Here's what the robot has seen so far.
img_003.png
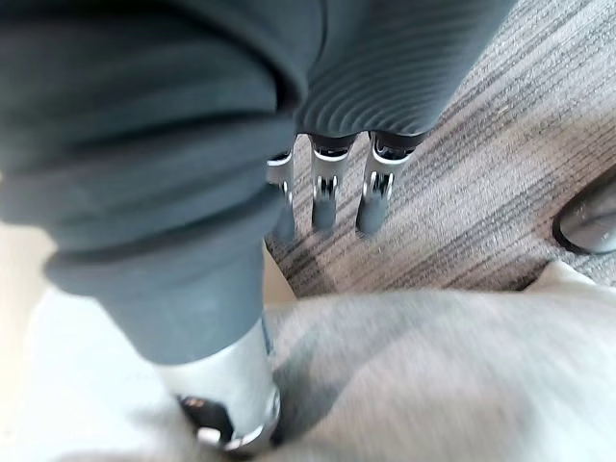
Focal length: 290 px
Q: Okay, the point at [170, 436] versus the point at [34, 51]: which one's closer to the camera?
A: the point at [34, 51]
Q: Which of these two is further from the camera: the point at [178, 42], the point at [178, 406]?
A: the point at [178, 406]
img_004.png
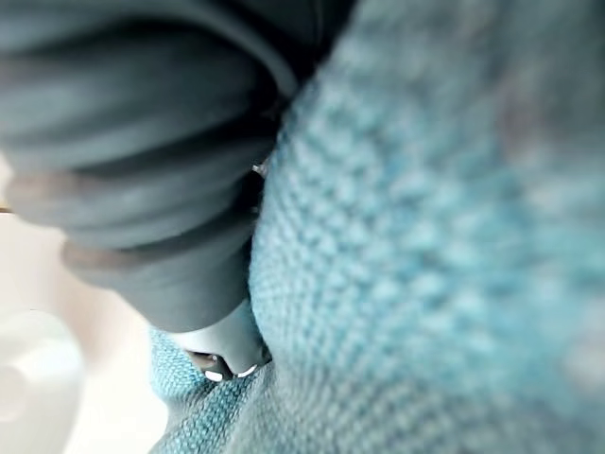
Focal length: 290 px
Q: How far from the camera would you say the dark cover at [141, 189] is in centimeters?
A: 7.3 centimetres
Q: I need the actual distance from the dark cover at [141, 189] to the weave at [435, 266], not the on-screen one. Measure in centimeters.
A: 6.9 centimetres
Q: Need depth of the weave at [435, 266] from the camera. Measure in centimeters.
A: 4.0 centimetres
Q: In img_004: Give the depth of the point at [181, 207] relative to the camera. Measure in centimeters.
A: 8.1 centimetres
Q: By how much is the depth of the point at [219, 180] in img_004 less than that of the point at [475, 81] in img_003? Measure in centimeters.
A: 27.9 centimetres
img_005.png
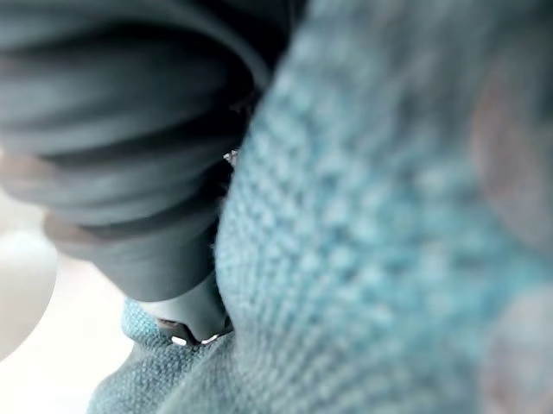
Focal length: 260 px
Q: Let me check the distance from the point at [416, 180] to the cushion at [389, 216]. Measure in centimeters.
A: 1.1 centimetres
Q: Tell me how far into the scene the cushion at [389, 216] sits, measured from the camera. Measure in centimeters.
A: 7.3 centimetres
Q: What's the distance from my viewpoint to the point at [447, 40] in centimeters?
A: 6.2 centimetres
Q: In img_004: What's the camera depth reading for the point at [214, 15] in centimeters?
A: 3.1 centimetres
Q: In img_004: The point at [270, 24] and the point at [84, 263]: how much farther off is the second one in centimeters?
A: 5.6 centimetres
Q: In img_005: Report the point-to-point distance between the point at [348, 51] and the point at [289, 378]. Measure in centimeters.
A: 8.6 centimetres
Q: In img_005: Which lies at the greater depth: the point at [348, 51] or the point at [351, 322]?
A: the point at [348, 51]
